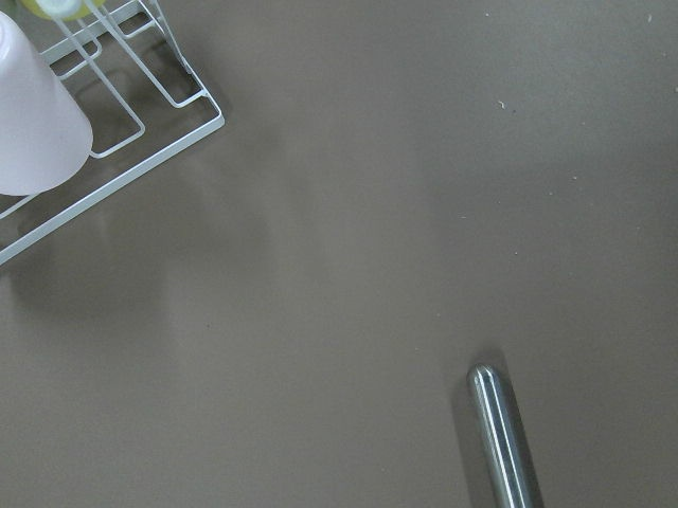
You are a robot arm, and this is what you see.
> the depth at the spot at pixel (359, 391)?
It's about 14.0 inches away.
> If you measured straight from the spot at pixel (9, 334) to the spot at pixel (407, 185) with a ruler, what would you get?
approx 12.5 inches
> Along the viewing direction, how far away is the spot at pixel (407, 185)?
Somewhere near 15.4 inches.
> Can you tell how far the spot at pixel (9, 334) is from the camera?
Close to 14.0 inches.
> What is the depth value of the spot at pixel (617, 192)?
15.6 inches or so.
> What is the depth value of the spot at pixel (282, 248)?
It's 14.8 inches away.
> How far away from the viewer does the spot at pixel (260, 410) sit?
About 13.8 inches.
